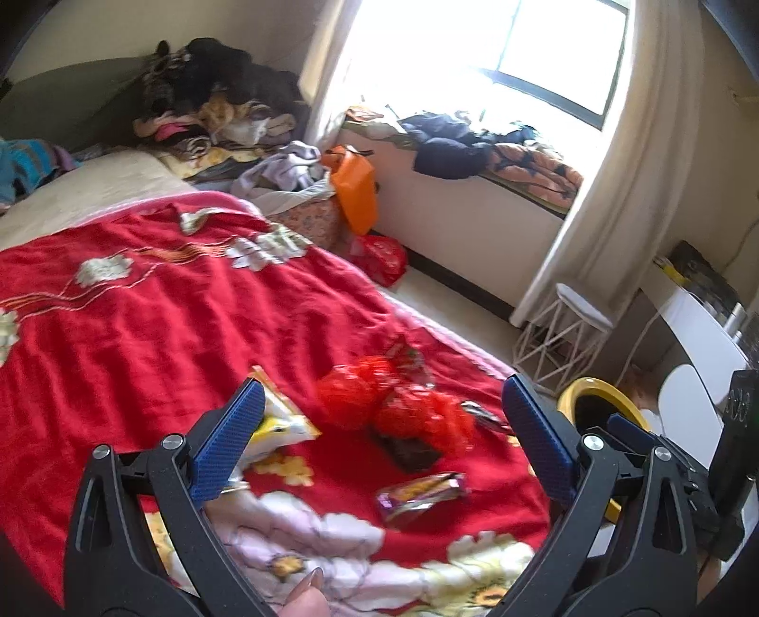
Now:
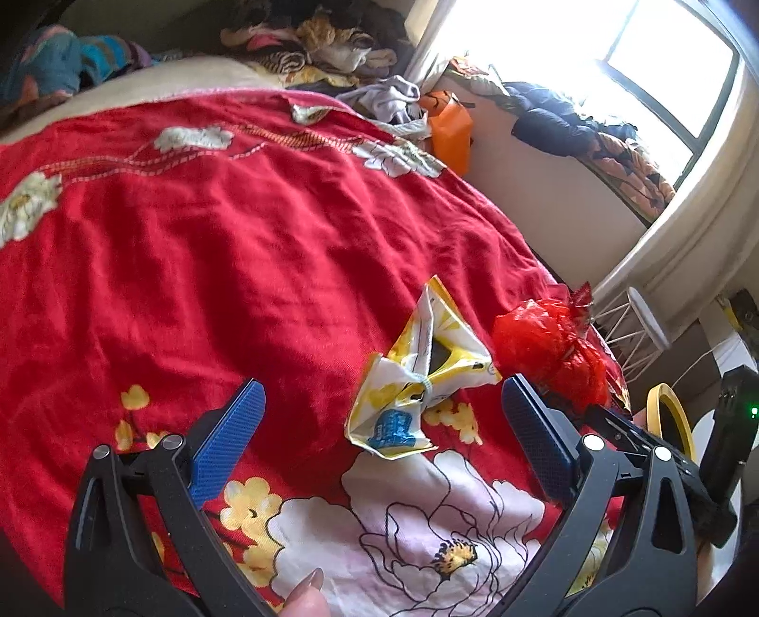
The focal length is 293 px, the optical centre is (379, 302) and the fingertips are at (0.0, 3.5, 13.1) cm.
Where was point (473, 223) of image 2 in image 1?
[317, 300]
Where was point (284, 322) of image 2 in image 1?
[161, 415]
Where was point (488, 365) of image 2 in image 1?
[292, 428]
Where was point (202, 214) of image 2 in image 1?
[111, 345]
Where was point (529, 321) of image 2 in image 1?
[330, 386]
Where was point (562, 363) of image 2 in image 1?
[380, 410]
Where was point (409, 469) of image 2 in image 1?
[243, 503]
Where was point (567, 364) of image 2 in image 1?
[382, 411]
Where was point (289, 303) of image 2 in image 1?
[164, 402]
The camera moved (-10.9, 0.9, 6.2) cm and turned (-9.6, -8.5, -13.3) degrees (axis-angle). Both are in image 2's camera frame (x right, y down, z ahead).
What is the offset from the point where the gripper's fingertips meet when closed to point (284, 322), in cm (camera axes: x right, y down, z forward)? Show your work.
Same point in image 1: (161, 415)
Lens distortion: too large to triangulate
Depth ≈ 14.3 cm
Right of the camera ≈ -4.8 cm
Down from the camera ≈ 1.0 cm
Offset = (right, down, depth) - fingertips = (-4.8, 1.0, 14.3) - (0.0, 3.5, 13.1) = (-4.8, -2.5, 1.2) cm
Is that point where the fingertips would close? no
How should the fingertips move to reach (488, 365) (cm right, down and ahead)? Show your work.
Same point in image 1: (292, 428)
Lens distortion: too large to triangulate
Depth ≈ 14.9 cm
Right of the camera ≈ 6.0 cm
Down from the camera ≈ 3.4 cm
Offset = (right, down, depth) - fingertips = (6.0, 3.4, 14.9) - (0.0, 3.5, 13.1) = (6.0, -0.1, 1.8) cm
Is that point where the fingertips would close? no
